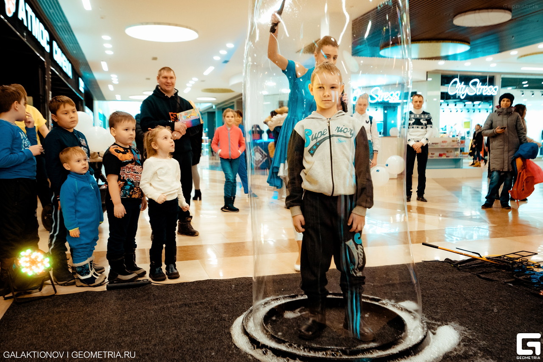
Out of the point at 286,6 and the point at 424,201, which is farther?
the point at 424,201

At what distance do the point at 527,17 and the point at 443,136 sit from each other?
18.7 feet

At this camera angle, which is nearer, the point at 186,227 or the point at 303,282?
the point at 303,282

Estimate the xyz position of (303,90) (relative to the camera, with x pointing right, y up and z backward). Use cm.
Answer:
(14, 40, -178)

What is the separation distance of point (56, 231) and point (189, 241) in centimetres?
133

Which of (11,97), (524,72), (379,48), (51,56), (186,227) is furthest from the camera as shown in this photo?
(524,72)

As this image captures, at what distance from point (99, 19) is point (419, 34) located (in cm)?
726

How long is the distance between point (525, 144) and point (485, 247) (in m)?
2.73

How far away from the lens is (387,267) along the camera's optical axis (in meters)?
1.80

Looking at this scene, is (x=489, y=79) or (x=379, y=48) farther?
(x=489, y=79)

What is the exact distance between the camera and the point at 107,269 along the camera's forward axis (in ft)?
9.71

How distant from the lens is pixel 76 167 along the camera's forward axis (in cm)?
256

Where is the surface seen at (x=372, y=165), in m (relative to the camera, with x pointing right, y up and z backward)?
(0.43, 0.07, -1.72)

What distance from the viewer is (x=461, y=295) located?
7.57 ft

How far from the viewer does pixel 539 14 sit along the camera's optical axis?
807cm

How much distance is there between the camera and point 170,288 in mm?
2463

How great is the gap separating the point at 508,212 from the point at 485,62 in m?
10.6

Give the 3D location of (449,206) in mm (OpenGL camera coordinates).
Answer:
(2646, -378, -6051)

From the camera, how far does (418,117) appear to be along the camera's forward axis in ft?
19.8

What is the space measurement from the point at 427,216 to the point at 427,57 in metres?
8.29

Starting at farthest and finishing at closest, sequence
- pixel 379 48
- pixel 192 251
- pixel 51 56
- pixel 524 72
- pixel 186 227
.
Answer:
pixel 524 72, pixel 51 56, pixel 186 227, pixel 192 251, pixel 379 48

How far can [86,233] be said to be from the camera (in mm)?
2562

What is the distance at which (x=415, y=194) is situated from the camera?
7527 mm
